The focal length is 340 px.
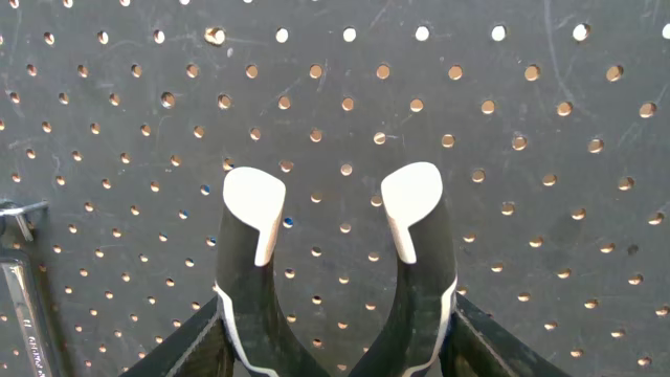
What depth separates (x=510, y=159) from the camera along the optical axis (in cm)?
13.2

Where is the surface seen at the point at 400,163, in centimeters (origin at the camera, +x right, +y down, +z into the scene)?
(3.0, -1.1, 13.9)

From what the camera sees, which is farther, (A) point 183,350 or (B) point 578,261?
(B) point 578,261

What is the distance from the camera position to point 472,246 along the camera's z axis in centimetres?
14.4

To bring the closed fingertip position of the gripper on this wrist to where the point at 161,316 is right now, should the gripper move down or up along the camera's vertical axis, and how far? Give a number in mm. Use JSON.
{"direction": "down", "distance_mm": 34}

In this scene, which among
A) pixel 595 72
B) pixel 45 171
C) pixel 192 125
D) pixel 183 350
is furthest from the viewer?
pixel 45 171

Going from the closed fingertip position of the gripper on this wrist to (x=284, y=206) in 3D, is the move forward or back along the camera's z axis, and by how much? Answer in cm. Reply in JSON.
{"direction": "forward", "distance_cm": 5.7}

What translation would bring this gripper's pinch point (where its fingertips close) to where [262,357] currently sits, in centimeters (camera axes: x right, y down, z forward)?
(-1.6, 0.4, -1.7)

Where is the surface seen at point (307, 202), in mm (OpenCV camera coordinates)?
(-9, 6, 151)

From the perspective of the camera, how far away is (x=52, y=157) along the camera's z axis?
16.7 cm

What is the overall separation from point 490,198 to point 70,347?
24.8cm

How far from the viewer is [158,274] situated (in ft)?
0.576

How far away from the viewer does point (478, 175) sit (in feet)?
0.444

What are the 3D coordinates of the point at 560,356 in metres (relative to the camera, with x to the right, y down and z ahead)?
(0.104, 0.074, 0.149)

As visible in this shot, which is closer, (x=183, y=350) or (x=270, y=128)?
(x=183, y=350)

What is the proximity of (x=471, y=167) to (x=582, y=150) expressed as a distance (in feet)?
0.131

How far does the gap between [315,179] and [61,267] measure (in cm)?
15.5

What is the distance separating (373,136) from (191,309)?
0.131 metres

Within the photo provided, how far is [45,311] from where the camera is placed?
19.0cm

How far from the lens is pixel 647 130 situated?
121 millimetres

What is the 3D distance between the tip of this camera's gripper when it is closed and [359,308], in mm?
69

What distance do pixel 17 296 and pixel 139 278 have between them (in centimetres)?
6.4

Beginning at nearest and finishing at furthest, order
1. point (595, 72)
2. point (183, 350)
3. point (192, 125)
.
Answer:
1. point (183, 350)
2. point (595, 72)
3. point (192, 125)

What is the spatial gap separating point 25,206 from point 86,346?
8.9 centimetres

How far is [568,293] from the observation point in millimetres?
141

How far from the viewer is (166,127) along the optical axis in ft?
0.500
